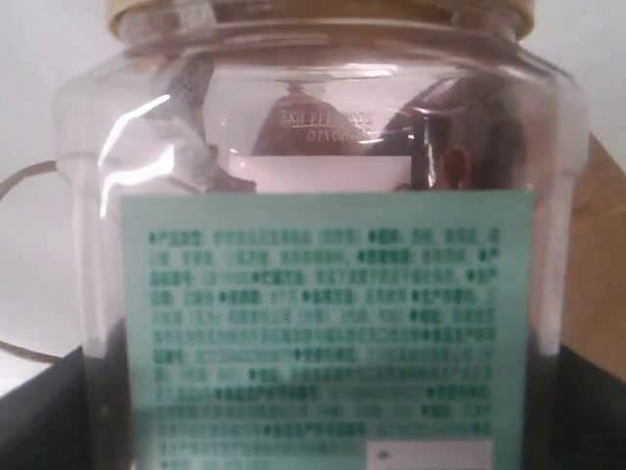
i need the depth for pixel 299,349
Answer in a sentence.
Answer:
Looking through the camera, pixel 299,349 is about 0.061 meters away.
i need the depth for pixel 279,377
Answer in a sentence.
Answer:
Looking through the camera, pixel 279,377 is about 0.061 meters away.
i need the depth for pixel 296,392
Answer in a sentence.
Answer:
Looking through the camera, pixel 296,392 is about 0.061 meters away.
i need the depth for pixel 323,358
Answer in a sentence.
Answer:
Looking through the camera, pixel 323,358 is about 0.061 meters away.
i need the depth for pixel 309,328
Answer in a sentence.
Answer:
Looking through the camera, pixel 309,328 is about 0.062 meters away.
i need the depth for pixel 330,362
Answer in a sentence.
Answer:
Looking through the camera, pixel 330,362 is about 0.061 meters away.
